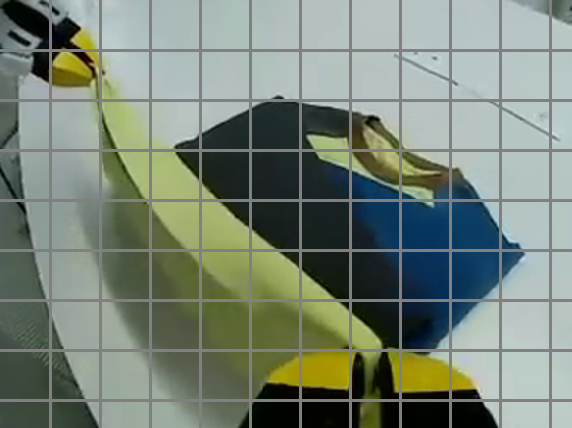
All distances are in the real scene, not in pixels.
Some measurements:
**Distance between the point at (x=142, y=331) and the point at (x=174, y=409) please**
Roughly 6.7 centimetres

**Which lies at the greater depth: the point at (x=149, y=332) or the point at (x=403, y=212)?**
The point at (x=403, y=212)

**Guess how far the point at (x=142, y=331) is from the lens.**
Roughly 26.5 centimetres

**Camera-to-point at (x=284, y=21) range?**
Roughly 63.0 centimetres

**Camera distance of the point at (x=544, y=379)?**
Roughly 20.4 centimetres

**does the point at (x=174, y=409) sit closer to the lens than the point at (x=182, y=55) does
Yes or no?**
Yes

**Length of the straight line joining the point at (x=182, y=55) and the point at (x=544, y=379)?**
Roughly 64.0 centimetres

